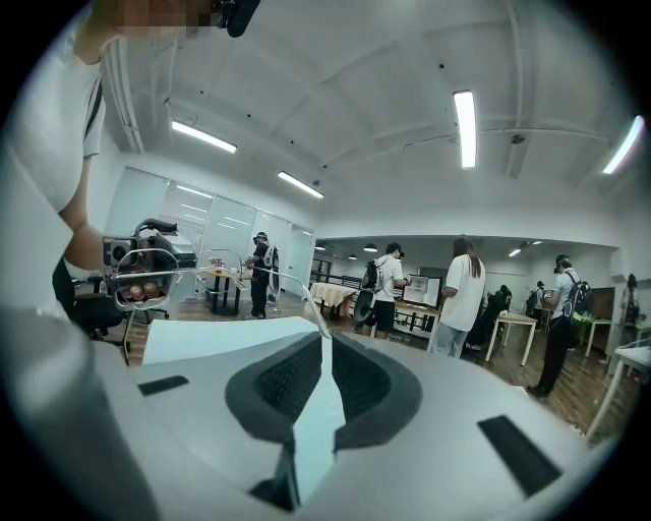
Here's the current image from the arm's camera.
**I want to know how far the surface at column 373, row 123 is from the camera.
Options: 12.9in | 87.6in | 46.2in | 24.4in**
87.6in

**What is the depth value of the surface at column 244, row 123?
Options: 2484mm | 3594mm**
2484mm

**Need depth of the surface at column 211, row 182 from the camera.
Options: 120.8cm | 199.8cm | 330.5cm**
330.5cm

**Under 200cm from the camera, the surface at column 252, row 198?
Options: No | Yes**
No

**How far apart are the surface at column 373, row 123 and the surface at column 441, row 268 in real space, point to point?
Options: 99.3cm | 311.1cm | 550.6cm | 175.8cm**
550.6cm

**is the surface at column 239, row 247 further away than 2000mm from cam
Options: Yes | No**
Yes

